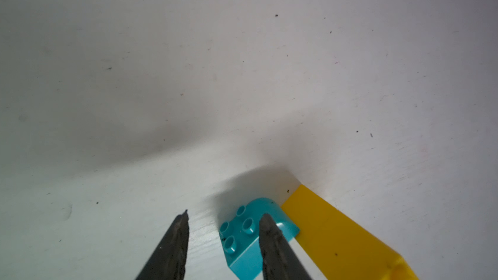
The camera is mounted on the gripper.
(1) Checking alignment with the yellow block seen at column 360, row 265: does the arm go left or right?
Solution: right
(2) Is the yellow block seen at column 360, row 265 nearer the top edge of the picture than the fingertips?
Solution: no
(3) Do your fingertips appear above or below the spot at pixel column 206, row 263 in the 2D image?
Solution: above
